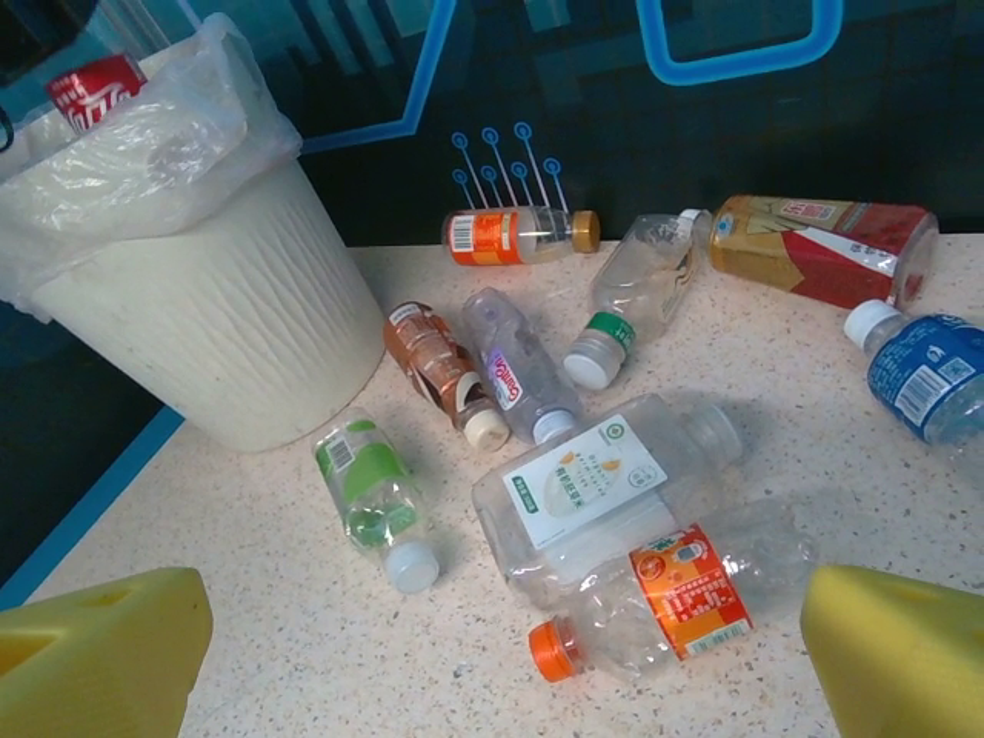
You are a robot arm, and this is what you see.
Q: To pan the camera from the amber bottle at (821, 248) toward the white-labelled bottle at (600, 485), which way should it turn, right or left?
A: Left
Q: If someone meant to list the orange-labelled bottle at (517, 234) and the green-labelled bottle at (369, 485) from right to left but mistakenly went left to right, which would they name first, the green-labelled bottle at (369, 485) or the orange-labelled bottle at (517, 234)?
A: The green-labelled bottle
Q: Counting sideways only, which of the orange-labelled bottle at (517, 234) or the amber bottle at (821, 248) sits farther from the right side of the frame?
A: The orange-labelled bottle
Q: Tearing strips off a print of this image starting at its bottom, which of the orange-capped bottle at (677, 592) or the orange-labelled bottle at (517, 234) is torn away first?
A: The orange-capped bottle
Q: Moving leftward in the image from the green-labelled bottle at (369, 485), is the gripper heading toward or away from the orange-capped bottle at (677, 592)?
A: Away from
